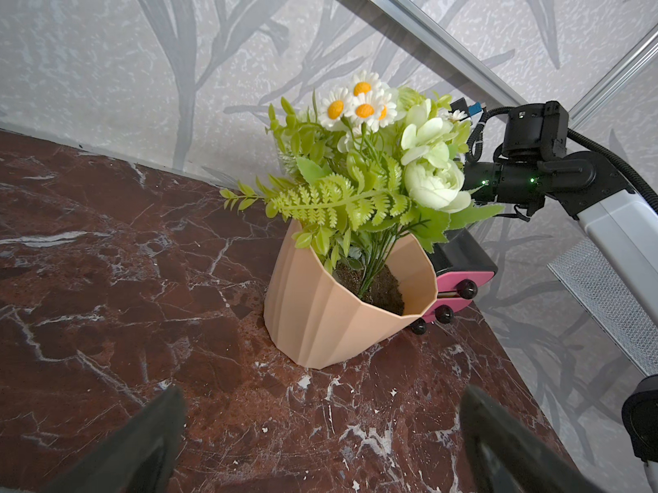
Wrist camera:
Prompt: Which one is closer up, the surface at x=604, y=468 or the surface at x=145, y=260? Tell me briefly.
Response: Should be the surface at x=145, y=260.

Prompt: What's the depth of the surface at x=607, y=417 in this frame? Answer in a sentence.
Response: I'd say 58.8 cm.

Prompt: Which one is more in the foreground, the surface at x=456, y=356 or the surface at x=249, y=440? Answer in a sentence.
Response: Pretty sure it's the surface at x=249, y=440.

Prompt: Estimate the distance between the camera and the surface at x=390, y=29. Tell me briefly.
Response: Maybe 47.6 cm.

